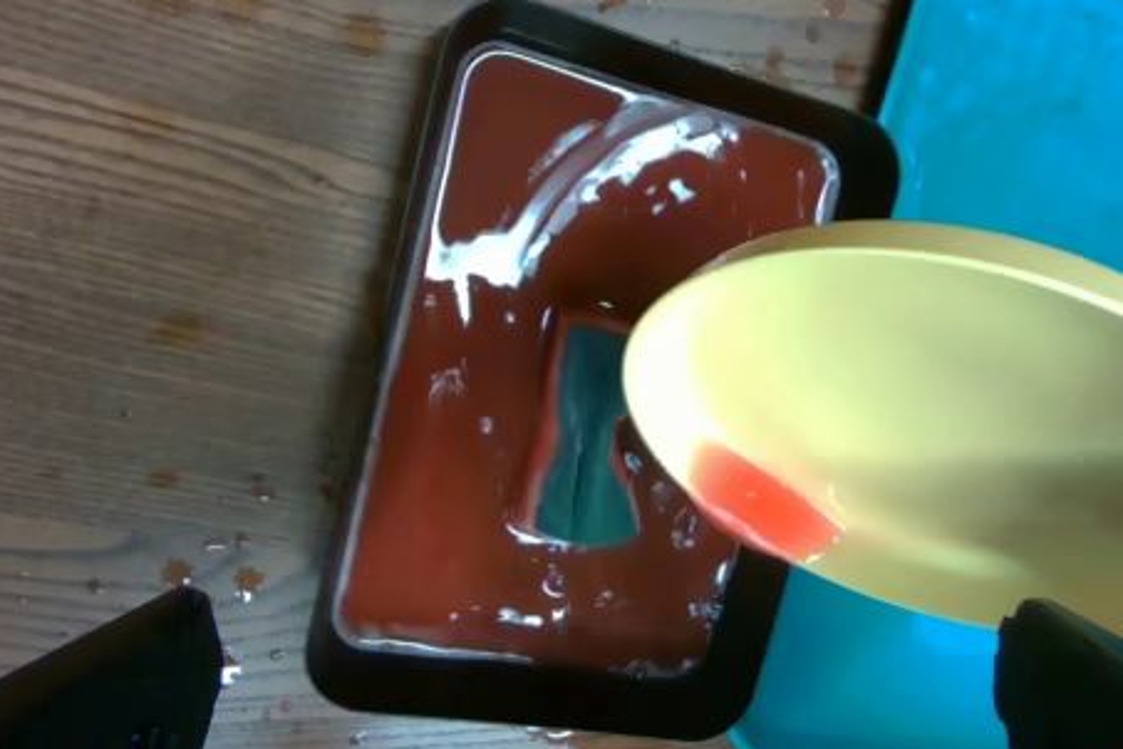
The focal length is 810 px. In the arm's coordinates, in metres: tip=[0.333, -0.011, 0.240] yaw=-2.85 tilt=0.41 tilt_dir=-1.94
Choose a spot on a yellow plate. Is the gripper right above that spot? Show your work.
Yellow plate: at (1022, 432)
Going straight down, the gripper lands at: (455, 350)
Error right in the picture ~ 0.143 m
Error up in the picture ~ -0.006 m
Picture right, in the arm's axes = (cos(yaw), sin(yaw)) = (cos(-2.85), sin(-2.85)) = (-0.958, -0.287)
Picture up, in the arm's axes = (-sin(yaw), cos(yaw)) = (0.287, -0.958)
Move = error right * picture right + error up * picture up = 0.143 * (-0.958, -0.287) + (-0.006) * (0.287, -0.958) = (-0.139, -0.035) m
Goal = tip + move = (0.333, -0.011) + (-0.139, -0.035) = (0.194, -0.046) m
Distance to move = sqrt((-0.139)**2 + (-0.035)**2) = 0.143 m
Lined up (within 0.02 m)? 0.143 >= 0.02, so no
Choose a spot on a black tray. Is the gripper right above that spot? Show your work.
Black tray: at (682, 708)
Going straight down, the gripper lands at: (455, 350)
Error right in the picture ~ 0.097 m
Error up in the picture ~ -0.166 m
Picture right, in the arm's axes = (cos(yaw), sin(yaw)) = (cos(-2.85), sin(-2.85)) = (-0.958, -0.287)
Picture up, in the arm's axes = (-sin(yaw), cos(yaw)) = (0.287, -0.958)
Move = error right * picture right + error up * picture up = 0.097 * (-0.958, -0.287) + (-0.166) * (0.287, -0.958) = (-0.141, 0.131) m
Goal = tip + move = (0.333, -0.011) + (-0.141, 0.131) = (0.192, 0.120) m
Distance to move = sqrt((-0.141)**2 + 0.131**2) = 0.192 m
Lined up (within 0.02 m)? 0.192 >= 0.02, so no
